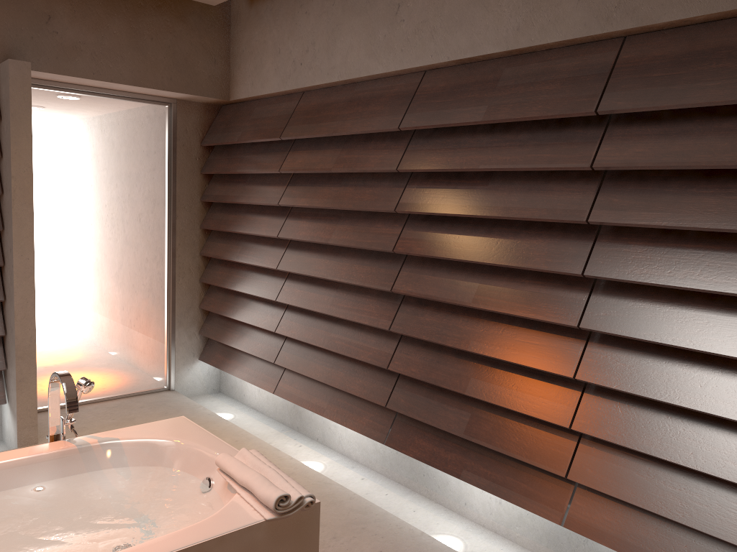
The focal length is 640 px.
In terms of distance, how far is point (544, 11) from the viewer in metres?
2.43

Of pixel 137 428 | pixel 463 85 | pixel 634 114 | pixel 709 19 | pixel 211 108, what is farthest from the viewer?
pixel 211 108

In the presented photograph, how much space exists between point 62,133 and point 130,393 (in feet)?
5.69

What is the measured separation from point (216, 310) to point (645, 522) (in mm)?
2980

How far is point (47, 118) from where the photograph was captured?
378 centimetres

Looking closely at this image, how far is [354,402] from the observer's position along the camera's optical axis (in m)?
3.37

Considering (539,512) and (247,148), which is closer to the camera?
(539,512)

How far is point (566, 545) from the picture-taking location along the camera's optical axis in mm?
2575

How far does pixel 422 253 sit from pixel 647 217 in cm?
102

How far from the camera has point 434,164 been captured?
2793 mm

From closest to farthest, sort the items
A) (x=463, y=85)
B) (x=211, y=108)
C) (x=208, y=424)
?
(x=463, y=85) → (x=208, y=424) → (x=211, y=108)

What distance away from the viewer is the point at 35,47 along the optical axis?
136 inches

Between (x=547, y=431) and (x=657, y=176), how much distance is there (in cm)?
104

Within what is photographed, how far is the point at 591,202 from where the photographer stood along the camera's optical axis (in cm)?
227

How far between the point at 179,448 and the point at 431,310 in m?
1.25

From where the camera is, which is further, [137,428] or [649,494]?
[137,428]

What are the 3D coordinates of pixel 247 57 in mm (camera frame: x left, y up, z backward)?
(768, 1387, -4040)

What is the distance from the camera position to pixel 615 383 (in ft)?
7.24

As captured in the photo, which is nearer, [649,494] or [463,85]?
[649,494]

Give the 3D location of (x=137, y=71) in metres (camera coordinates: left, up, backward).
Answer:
(1.38, 1.22, -3.81)

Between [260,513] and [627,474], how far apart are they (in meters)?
1.29

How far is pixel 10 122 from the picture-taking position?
10.5ft

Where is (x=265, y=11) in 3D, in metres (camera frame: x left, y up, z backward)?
(0.62, 1.60, -3.86)
